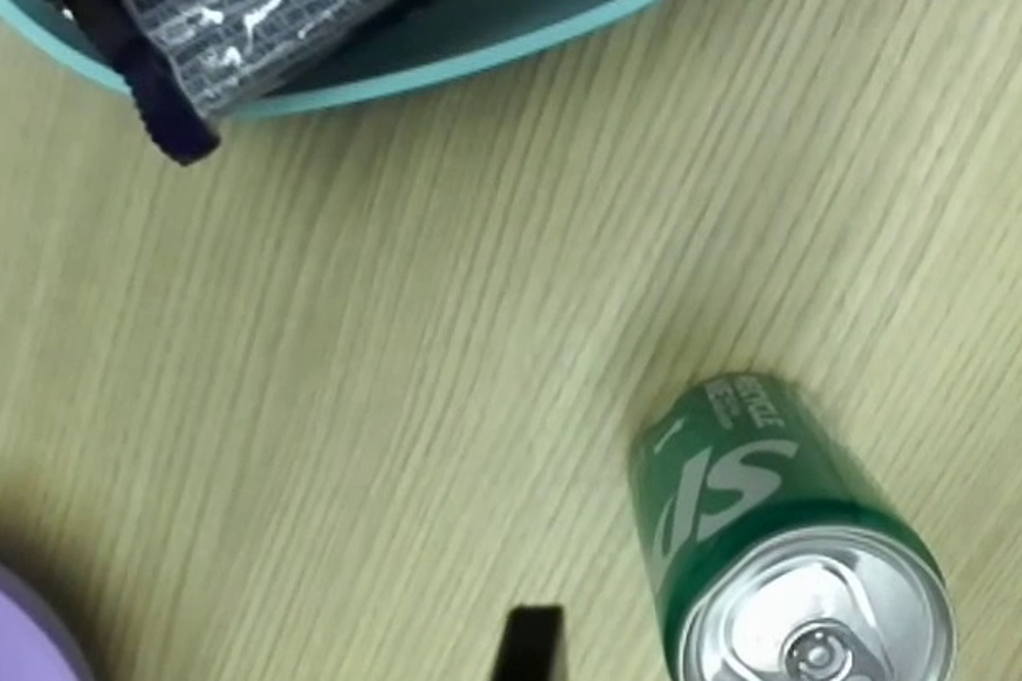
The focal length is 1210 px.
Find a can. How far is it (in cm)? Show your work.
Position in the image: (806, 619)
Endpoints: (668, 668), (882, 494)
Apparent size = √((882 − 668)² + (668 − 494)²) = 276 px
True size ≈ 5.3 cm
Distance from the camera = focal length × true size / apparent size = 1210 × 5.3 / 276 = 23.2 cm
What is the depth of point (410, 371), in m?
0.309
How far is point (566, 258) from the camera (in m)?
0.301
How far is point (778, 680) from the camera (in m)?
0.230
